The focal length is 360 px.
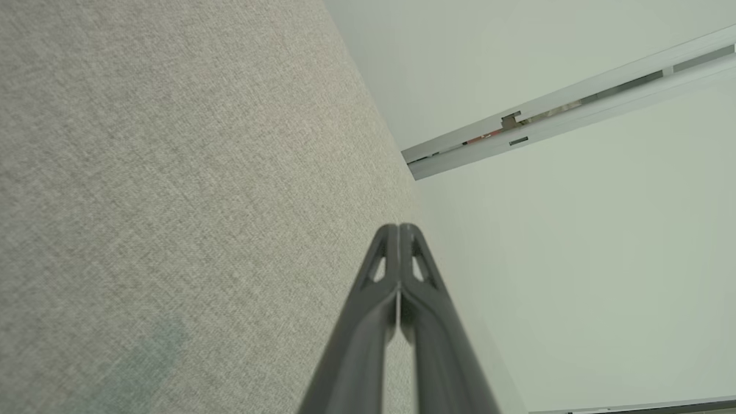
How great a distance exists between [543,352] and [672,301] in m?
0.345

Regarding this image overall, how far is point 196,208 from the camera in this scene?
167 millimetres

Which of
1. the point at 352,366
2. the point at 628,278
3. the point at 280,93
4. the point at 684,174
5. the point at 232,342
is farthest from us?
the point at 628,278

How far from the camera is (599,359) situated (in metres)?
0.930

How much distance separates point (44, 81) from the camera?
13.0 cm

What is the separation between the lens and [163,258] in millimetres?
148

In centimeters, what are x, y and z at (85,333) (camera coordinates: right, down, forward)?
(-9.4, 4.2, 12.1)

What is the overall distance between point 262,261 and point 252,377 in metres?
0.056

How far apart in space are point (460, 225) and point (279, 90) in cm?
63.1

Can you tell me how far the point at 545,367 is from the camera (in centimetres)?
100.1

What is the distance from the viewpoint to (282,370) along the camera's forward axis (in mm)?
180

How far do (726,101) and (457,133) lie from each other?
17.50 inches

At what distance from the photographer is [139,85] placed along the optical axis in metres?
0.160

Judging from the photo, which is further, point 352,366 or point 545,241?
point 545,241

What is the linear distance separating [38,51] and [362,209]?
204 mm

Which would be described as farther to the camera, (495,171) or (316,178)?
(495,171)

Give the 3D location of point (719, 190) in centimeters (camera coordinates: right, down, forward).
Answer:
(66.0, -3.2, 61.8)

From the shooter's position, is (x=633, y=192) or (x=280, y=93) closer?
(x=280, y=93)

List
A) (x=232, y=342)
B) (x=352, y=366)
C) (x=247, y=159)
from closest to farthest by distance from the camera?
(x=352, y=366), (x=232, y=342), (x=247, y=159)

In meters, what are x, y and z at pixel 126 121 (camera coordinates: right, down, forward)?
(-0.098, -0.035, 0.151)

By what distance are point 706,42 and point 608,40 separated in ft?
0.487

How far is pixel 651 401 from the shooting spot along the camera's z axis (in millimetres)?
957

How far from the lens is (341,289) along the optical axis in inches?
9.24
